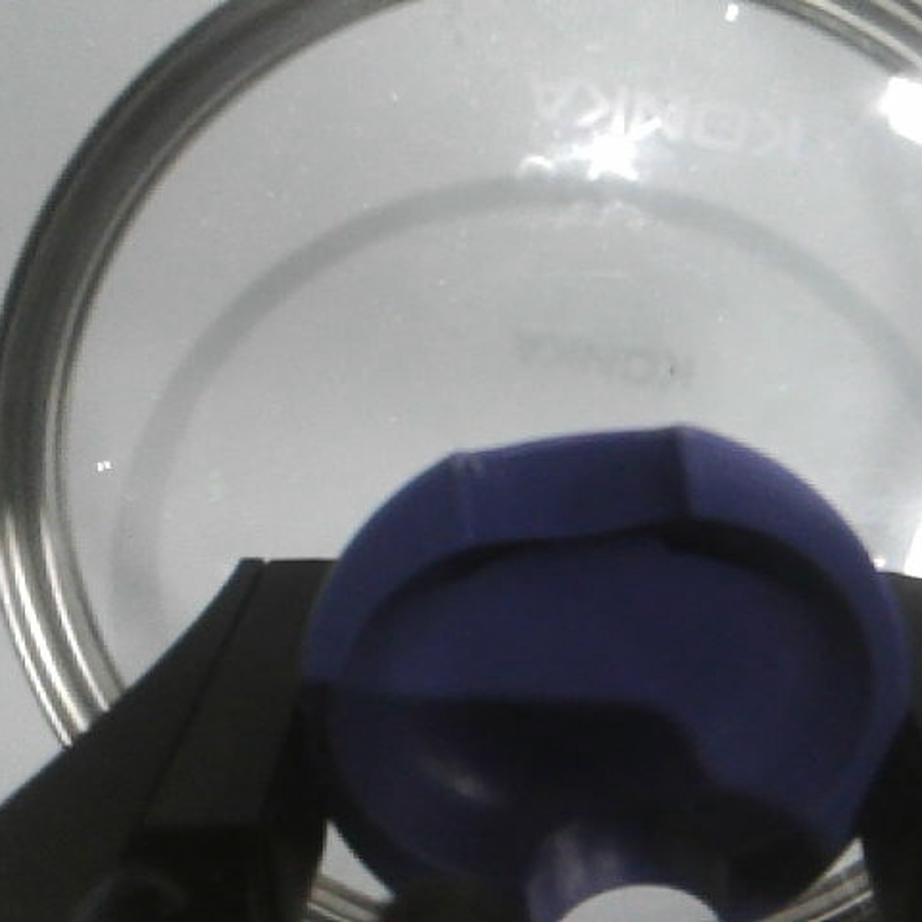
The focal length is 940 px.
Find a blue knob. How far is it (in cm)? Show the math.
Location: (604, 663)
Opposite edges: (305, 680), (905, 669)
Size in the image = √((905 − 305)² + (680 − 669)²) = 600 px
Real size ≈ 5.1 cm
Distance = focal length × real size / size in the image = 940 × 5.1 / 600 = 8.0 cm
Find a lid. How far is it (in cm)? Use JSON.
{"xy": [365, 241], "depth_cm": 17.3}
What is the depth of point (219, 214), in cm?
17.1
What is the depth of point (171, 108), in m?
0.135
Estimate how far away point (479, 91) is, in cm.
17.0
